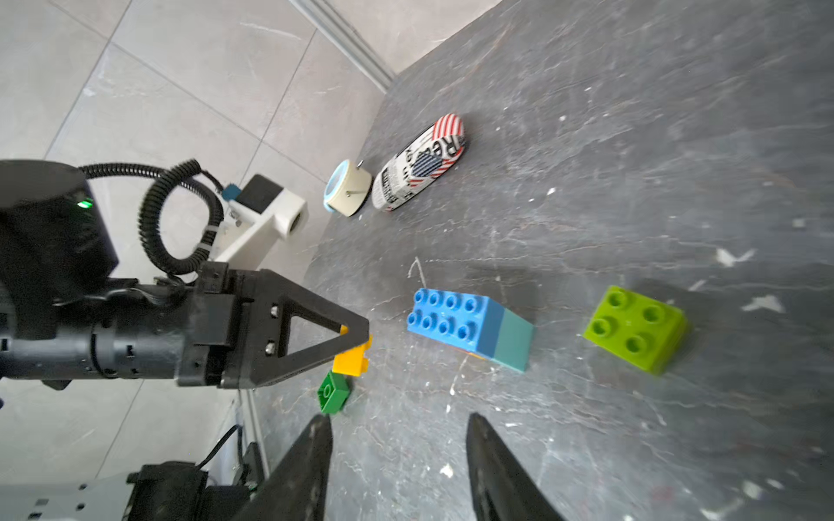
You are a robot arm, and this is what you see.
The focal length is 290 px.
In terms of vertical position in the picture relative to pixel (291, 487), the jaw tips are further up.
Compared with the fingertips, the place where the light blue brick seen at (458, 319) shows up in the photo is higher.
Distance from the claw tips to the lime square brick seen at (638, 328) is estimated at 129 mm.
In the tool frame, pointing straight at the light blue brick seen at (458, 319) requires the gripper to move down.
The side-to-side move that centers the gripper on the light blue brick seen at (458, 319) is 35 mm right.
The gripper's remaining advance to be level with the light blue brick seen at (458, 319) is 87 mm.
